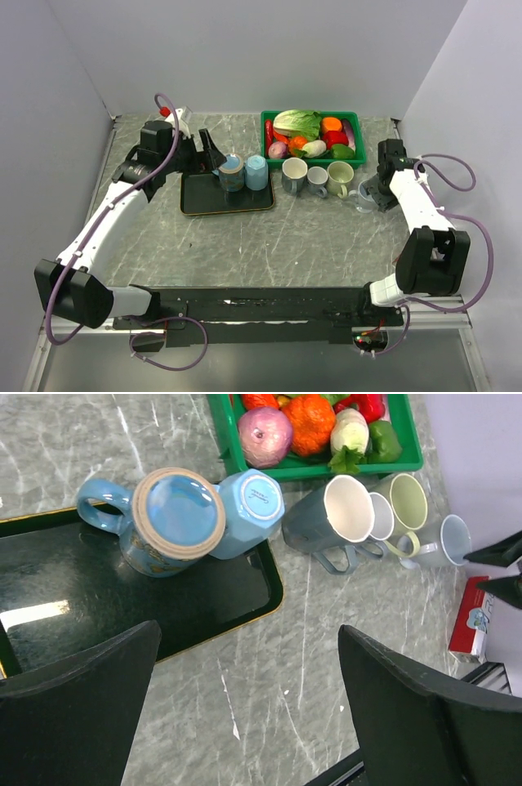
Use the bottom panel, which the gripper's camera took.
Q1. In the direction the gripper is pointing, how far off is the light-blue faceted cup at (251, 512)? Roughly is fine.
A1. roughly 180 millimeters

